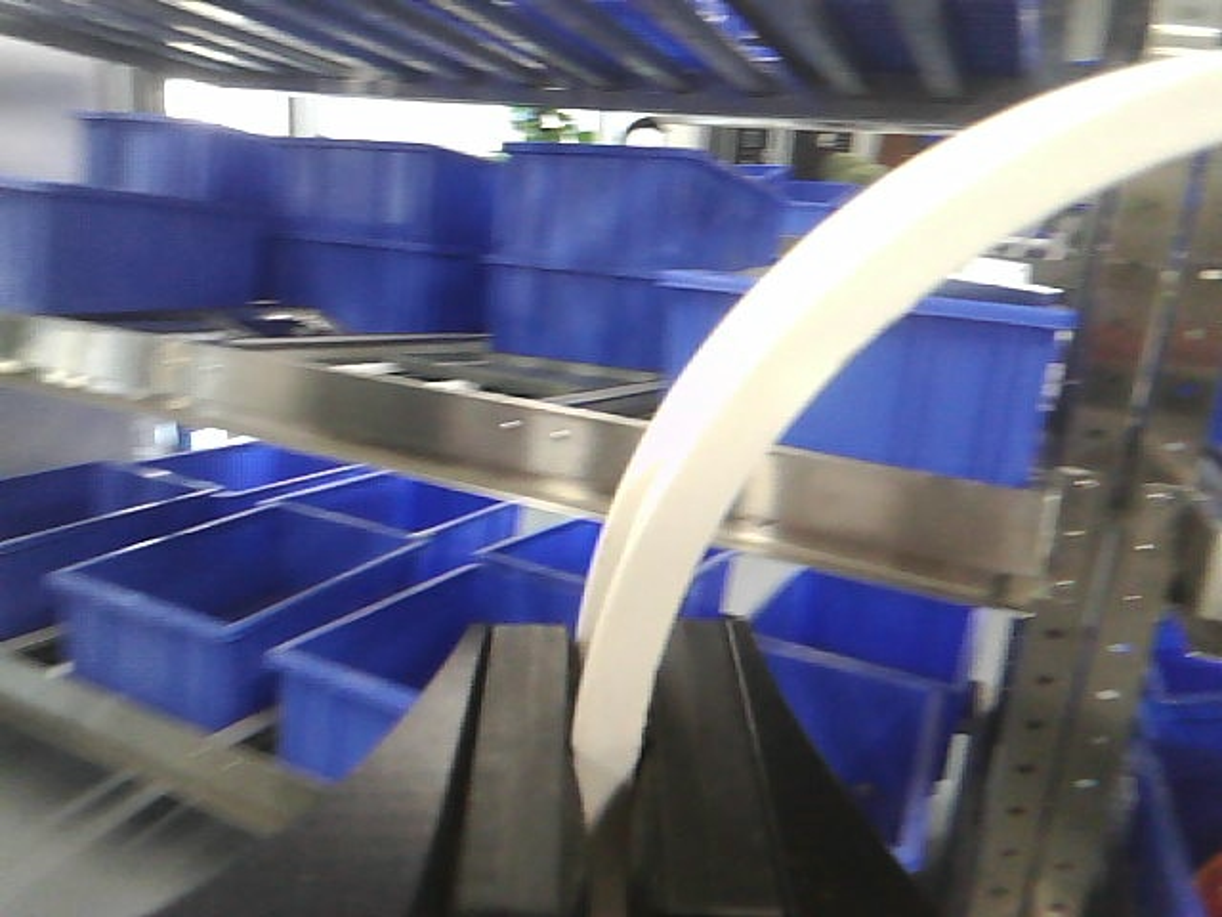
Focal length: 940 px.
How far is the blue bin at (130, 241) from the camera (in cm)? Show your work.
True size ≈ 16.7 cm
Endpoints: (128, 309), (133, 193)
Apparent size = √((133 - 128)² + (309 - 193)²) = 116 px
Depth = focal length × true size / apparent size = 940 × 16.7 / 116 = 135.3 cm
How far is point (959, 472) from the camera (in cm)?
84.8
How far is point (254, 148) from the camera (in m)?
1.73
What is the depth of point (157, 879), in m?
1.47
